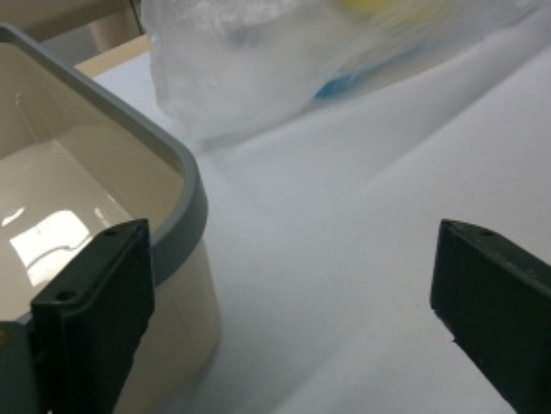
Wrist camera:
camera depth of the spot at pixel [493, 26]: 0.37 m.
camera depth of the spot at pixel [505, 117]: 0.29 m.
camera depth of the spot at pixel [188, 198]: 0.13 m.
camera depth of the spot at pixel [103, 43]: 2.04 m.
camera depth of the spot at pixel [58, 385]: 0.07 m.
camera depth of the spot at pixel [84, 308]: 0.06 m.
